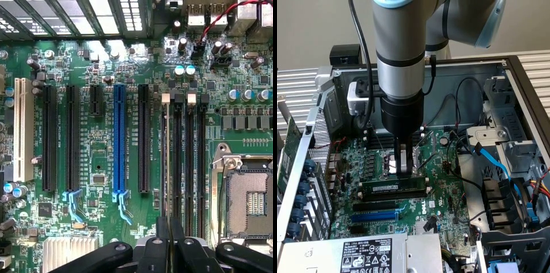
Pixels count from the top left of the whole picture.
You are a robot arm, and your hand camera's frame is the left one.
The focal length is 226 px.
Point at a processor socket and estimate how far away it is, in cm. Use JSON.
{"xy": [255, 200], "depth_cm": 19.1}
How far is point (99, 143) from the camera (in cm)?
19.7
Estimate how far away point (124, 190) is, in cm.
19.3
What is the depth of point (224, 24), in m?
0.180
